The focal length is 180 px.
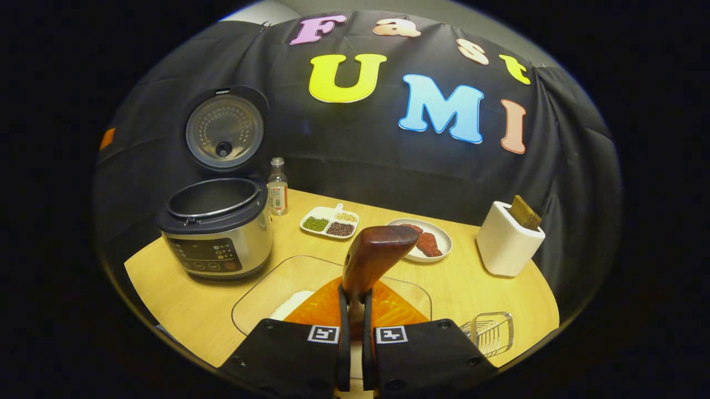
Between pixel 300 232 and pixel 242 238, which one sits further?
pixel 300 232

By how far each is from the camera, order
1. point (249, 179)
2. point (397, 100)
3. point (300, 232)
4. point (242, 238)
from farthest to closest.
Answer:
point (397, 100) > point (300, 232) > point (249, 179) > point (242, 238)

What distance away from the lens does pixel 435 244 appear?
462mm

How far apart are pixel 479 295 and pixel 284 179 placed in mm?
637

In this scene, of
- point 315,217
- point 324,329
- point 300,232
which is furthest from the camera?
point 315,217

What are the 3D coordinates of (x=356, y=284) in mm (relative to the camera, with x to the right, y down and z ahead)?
(0, 55, 96)

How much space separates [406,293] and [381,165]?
575 mm

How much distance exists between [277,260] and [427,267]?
1.162 ft

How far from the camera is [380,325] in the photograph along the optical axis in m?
0.073

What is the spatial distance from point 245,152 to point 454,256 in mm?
614

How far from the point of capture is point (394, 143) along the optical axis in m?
0.685

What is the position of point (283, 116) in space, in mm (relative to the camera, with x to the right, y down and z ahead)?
(-335, -450, 673)

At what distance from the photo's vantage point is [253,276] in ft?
0.928

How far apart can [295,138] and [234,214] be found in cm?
61.2

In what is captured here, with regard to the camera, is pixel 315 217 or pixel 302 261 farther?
pixel 315 217

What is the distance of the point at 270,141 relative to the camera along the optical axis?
726 millimetres

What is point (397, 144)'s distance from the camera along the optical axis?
0.684m

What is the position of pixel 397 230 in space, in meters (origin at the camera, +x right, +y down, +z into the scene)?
(0.020, 0.016, 0.087)

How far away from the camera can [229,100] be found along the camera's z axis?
22.6cm

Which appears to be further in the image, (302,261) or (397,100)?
(397,100)

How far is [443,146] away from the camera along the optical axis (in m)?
0.656

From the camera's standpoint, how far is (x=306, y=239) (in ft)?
1.473

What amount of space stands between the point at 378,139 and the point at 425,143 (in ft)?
0.655
